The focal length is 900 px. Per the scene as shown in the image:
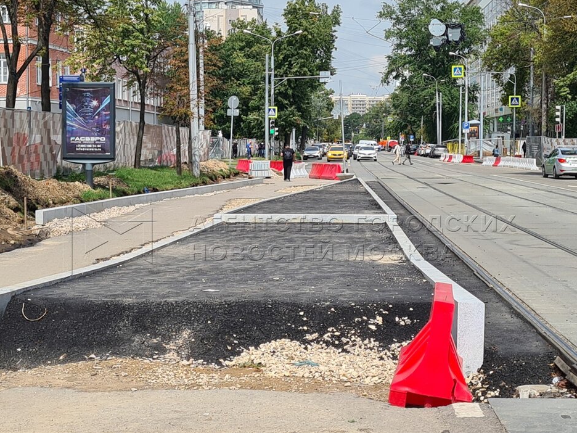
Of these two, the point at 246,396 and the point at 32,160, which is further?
the point at 32,160

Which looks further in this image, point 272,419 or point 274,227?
point 274,227

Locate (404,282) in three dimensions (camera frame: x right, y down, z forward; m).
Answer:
(1.21, 0.69, 9.34)

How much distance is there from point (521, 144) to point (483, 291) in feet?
214

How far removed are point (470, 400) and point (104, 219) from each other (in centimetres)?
1509

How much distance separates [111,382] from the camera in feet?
22.2

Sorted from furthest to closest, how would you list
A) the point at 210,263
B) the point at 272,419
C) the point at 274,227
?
the point at 274,227
the point at 210,263
the point at 272,419

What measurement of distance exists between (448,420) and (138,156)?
1127 inches

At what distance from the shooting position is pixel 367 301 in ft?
26.7

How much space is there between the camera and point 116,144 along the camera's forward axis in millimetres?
31979

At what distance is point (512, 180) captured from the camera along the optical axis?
39.2 meters

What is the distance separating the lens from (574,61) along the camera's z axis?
62223mm

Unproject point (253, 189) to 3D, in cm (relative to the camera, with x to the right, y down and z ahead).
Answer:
(-135, -102, 3413)

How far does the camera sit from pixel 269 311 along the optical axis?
7976mm

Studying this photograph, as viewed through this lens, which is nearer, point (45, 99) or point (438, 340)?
point (438, 340)

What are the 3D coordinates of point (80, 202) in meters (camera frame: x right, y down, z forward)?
(-5.03, -0.33, 21.72)

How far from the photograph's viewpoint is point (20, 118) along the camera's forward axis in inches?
916

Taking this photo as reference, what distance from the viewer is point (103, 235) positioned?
55.5 ft

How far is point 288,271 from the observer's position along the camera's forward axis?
33.8 feet

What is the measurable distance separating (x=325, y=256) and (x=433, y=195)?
16.6 m

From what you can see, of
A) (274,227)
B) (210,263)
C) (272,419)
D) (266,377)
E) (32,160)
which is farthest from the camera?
(32,160)

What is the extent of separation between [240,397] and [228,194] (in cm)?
2403

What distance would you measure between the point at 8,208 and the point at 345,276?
33.7ft
